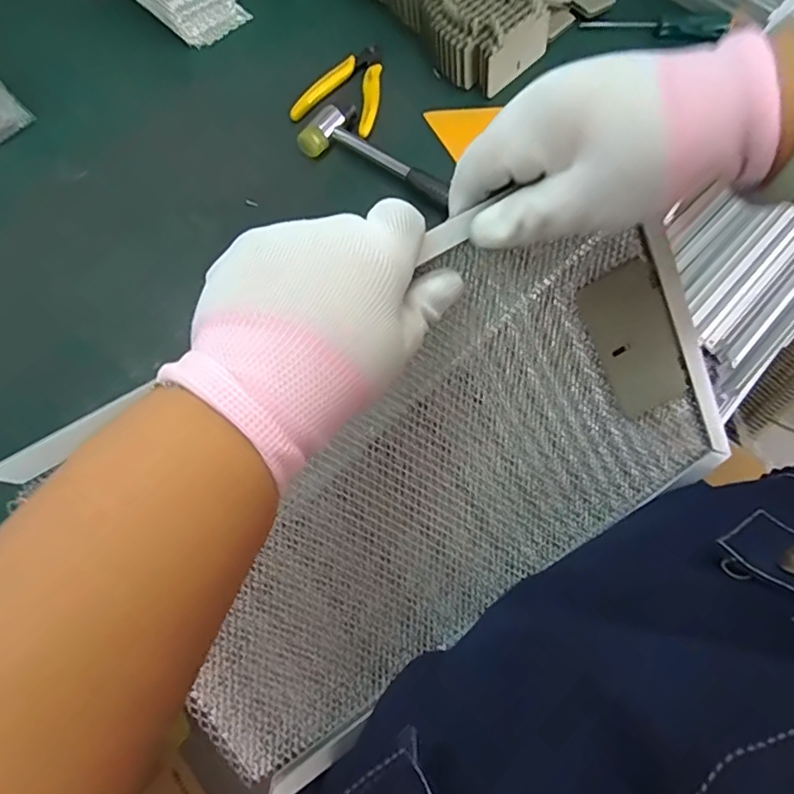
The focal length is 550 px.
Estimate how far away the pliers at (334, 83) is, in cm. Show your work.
Edge pixels: (291, 106), (380, 106)
Actual span across the view: about 8.5 cm
Span in the image = 380 - 291 = 89 px
Depth = focal length * actual span / span in the image = 550 * 8.5 / 89 = 52.5 cm
